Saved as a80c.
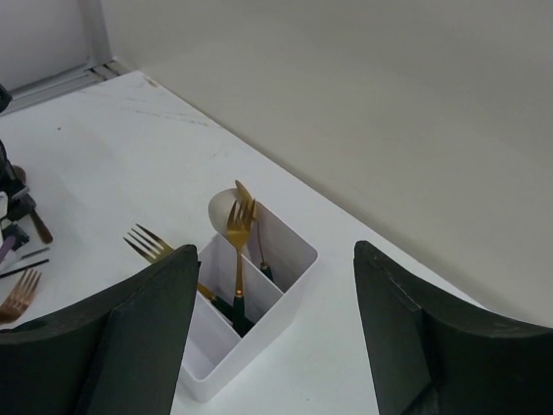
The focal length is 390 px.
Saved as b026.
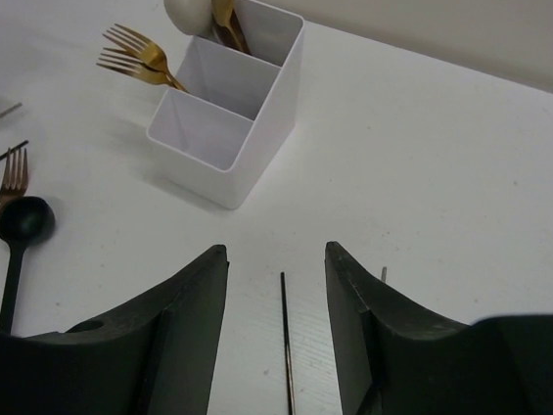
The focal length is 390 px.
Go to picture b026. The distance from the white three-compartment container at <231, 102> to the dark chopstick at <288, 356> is 0.259 m.
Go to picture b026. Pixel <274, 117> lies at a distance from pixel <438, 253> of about 0.210 m.
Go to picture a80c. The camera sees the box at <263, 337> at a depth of 0.392 m.
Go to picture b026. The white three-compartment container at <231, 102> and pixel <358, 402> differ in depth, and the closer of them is pixel <358, 402>.
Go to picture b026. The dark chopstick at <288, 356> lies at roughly 0.328 m from the camera.
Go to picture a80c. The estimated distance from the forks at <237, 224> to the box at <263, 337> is 0.121 m.
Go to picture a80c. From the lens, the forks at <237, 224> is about 0.362 m away.
